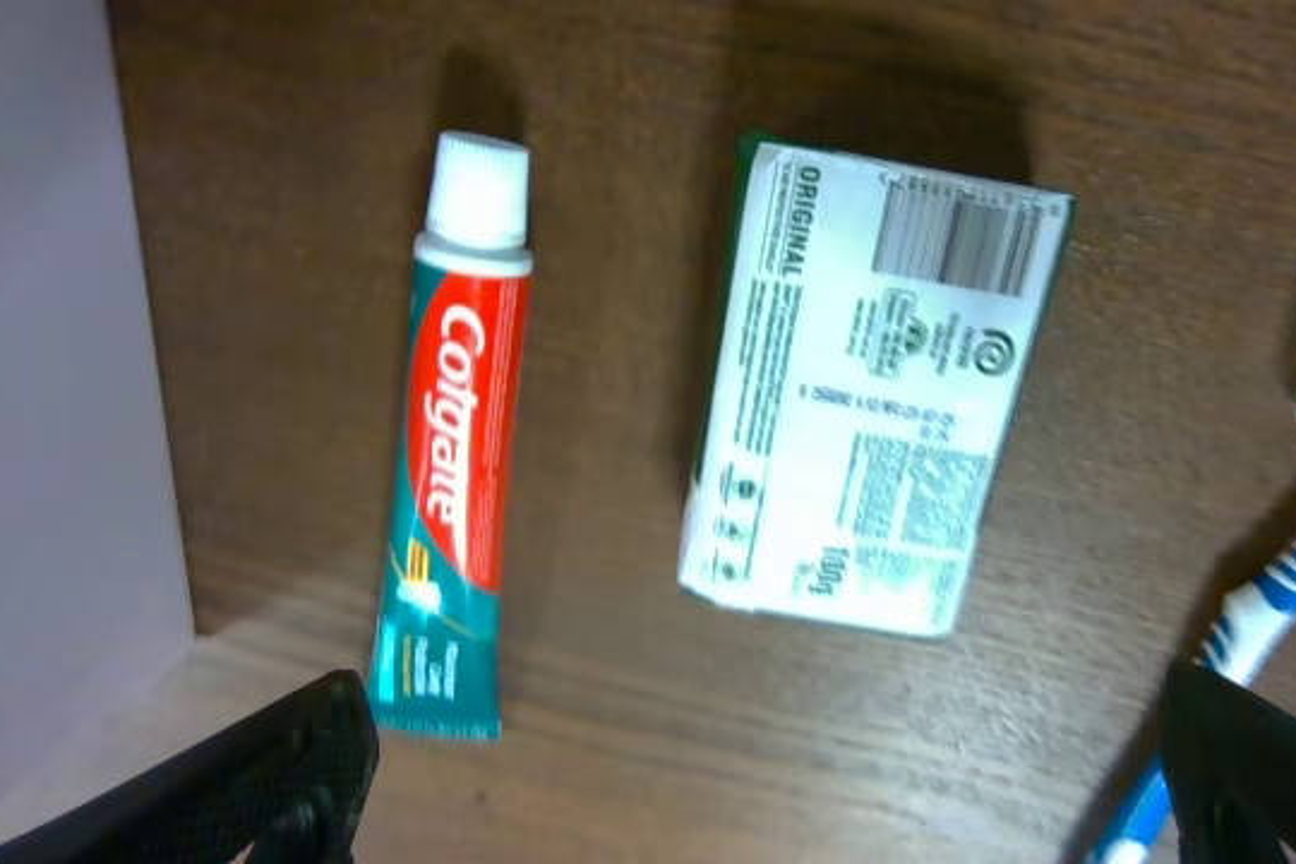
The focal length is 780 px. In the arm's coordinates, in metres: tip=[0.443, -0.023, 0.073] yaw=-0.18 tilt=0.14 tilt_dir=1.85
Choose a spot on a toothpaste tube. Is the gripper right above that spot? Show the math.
Toothpaste tube: pixel (435, 634)
Spot straight below the gripper: (765, 531)
Gap right in the picture ≈ -0.076 m
Gap up in the picture ≈ -0.036 m
Picture right, in the arm's axes = (cos(yaw), sin(yaw)) = (cos(-0.18), sin(-0.18)) = (0.984, -0.179)
Picture up, in the arm's axes = (-sin(yaw), cos(yaw)) = (0.179, 0.984)
Move = gap right * picture right + gap up * picture up = -0.076 * (0.984, -0.179) + (-0.036) * (0.179, 0.984) = (-0.081, -0.022) m
New position = tip + move = (0.443, -0.023) + (-0.081, -0.022) = (0.362, -0.045) m
Distance to move = sqrt((-0.081)^2 + (-0.022)^2) = 0.084 m
Lined up (within 0.02 m)? 0.084 >= 0.02, so no
